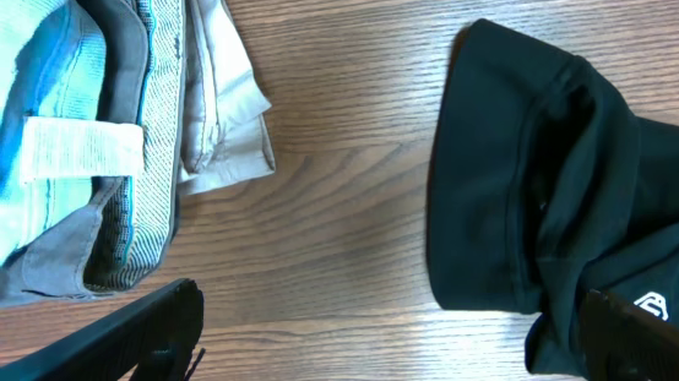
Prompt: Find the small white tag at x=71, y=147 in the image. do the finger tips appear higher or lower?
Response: Lower

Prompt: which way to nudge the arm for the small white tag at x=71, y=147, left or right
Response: left

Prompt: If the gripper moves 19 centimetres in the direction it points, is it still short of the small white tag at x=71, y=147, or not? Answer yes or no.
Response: No

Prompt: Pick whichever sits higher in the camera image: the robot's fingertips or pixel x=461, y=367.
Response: The robot's fingertips

